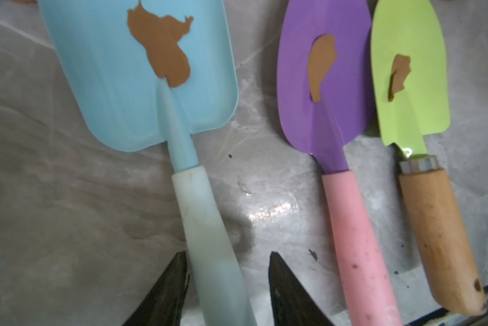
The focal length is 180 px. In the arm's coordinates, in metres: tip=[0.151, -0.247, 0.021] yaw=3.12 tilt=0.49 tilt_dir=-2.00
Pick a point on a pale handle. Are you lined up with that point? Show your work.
Pale handle: pixel (206, 226)
Going straight down, the gripper lands at: (226, 264)
Offset right in the image ~ -0.011 m
Offset up in the image ~ 0.023 m
Image right, in the arm's axes = (cos(yaw), sin(yaw)) = (cos(3.12), sin(3.12)) = (-1.000, 0.022)
Image up, in the arm's axes = (-sin(yaw), cos(yaw)) = (-0.022, -1.000)
Move = offset right * image right + offset up * image up = -0.011 * (-1.000, 0.022) + 0.023 * (-0.022, -1.000) = (0.010, -0.023) m
New position = tip + move = (0.151, -0.247) + (0.010, -0.023) = (0.161, -0.270) m
Distance to move = sqrt(0.010**2 + (-0.023)**2) = 0.025 m
Lined up (within 0.02 m)? 0.025 >= 0.02, so no
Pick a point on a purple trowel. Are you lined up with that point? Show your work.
Purple trowel: pixel (325, 84)
Going straight down, the gripper lands at: (226, 264)
Offset right in the image ~ 0.062 m
Offset up in the image ~ 0.094 m
Image right, in the arm's axes = (cos(yaw), sin(yaw)) = (cos(3.12), sin(3.12)) = (-1.000, 0.022)
Image up, in the arm's axes = (-sin(yaw), cos(yaw)) = (-0.022, -1.000)
Move = offset right * image right + offset up * image up = 0.062 * (-1.000, 0.022) + 0.094 * (-0.022, -1.000) = (-0.064, -0.093) m
New position = tip + move = (0.151, -0.247) + (-0.064, -0.093) = (0.087, -0.340) m
Distance to move = sqrt((-0.064)**2 + (-0.093)**2) = 0.113 m
Lined up (within 0.02 m)? 0.113 >= 0.02, so no
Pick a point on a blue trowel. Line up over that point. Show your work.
Blue trowel: pixel (147, 84)
Going straight down, the gripper lands at: (226, 264)
Offset right in the image ~ -0.040 m
Offset up in the image ~ 0.087 m
Image right, in the arm's axes = (cos(yaw), sin(yaw)) = (cos(3.12), sin(3.12)) = (-1.000, 0.022)
Image up, in the arm's axes = (-sin(yaw), cos(yaw)) = (-0.022, -1.000)
Move = offset right * image right + offset up * image up = -0.040 * (-1.000, 0.022) + 0.087 * (-0.022, -1.000) = (0.038, -0.088) m
New position = tip + move = (0.151, -0.247) + (0.038, -0.088) = (0.189, -0.335) m
Distance to move = sqrt(0.038**2 + (-0.088)**2) = 0.096 m
Lined up before moving (within 0.02 m)? 0.096 >= 0.02, so no
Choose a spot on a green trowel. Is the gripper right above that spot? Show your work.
Green trowel: pixel (410, 70)
Going straight down, the gripper lands at: (226, 264)
Offset right in the image ~ 0.127 m
Offset up in the image ~ 0.107 m
Image right, in the arm's axes = (cos(yaw), sin(yaw)) = (cos(3.12), sin(3.12)) = (-1.000, 0.022)
Image up, in the arm's axes = (-sin(yaw), cos(yaw)) = (-0.022, -1.000)
Move = offset right * image right + offset up * image up = 0.127 * (-1.000, 0.022) + 0.107 * (-0.022, -1.000) = (-0.129, -0.104) m
New position = tip + move = (0.151, -0.247) + (-0.129, -0.104) = (0.022, -0.351) m
Distance to move = sqrt((-0.129)**2 + (-0.104)**2) = 0.166 m
Lined up (within 0.02 m)? 0.166 >= 0.02, so no
